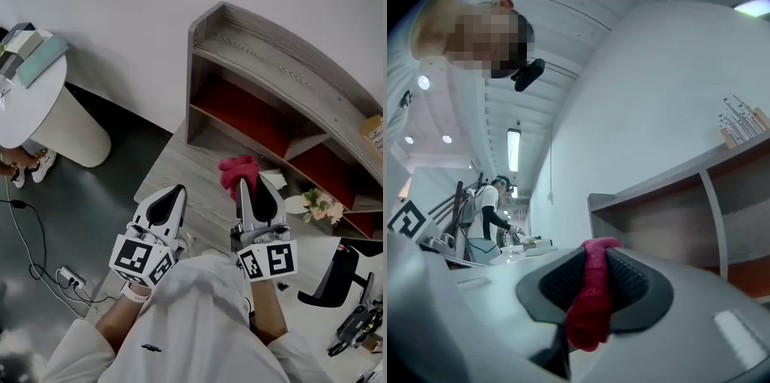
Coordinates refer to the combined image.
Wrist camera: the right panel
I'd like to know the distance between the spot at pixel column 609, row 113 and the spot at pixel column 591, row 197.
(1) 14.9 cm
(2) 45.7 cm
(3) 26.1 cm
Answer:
(2) 45.7 cm
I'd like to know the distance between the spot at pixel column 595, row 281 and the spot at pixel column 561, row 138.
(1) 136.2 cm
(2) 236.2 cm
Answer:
(1) 136.2 cm
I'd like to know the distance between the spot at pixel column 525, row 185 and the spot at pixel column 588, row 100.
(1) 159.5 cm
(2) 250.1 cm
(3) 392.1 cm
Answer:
(3) 392.1 cm
